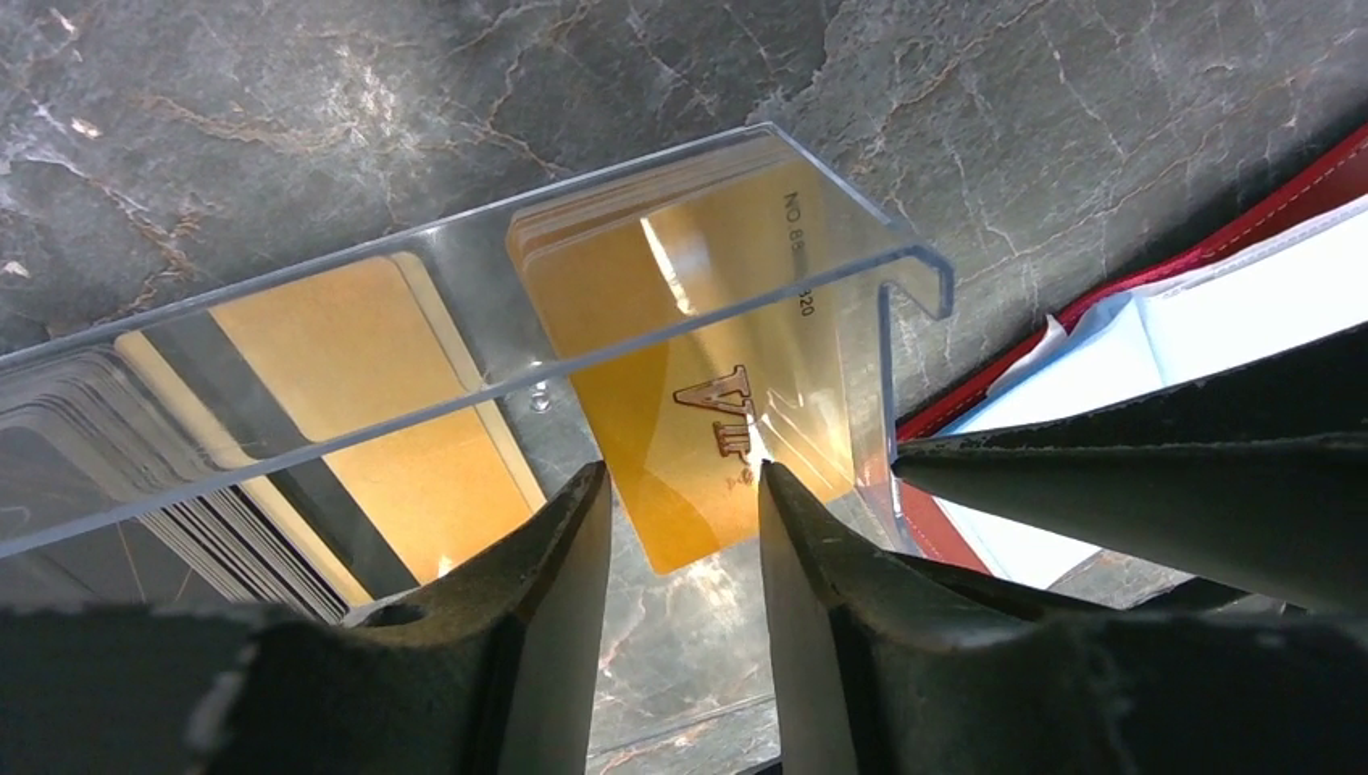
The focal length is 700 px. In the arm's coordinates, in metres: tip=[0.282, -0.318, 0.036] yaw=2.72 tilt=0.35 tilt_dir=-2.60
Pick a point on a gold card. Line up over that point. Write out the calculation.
Gold card: pixel (694, 389)
Where the gripper would land: (685, 475)
Error right in the picture ≈ 0.002 m
Error up in the picture ≈ 0.022 m
Picture right, in the arm's axes = (cos(yaw), sin(yaw)) = (cos(2.72), sin(2.72)) = (-0.912, 0.409)
Picture up, in the arm's axes = (-sin(yaw), cos(yaw)) = (-0.409, -0.912)
Move = error right × picture right + error up × picture up = 0.002 × (-0.912, 0.409) + 0.022 × (-0.409, -0.912) = (-0.011, -0.019) m
New position = tip + move = (0.282, -0.318) + (-0.011, -0.019) = (0.271, -0.337) m
Length of the move = √((-0.011)² + (-0.019)²) = 0.022 m
Lined up before moving (within 0.02 m)? 0.022 ≥ 0.02, so no
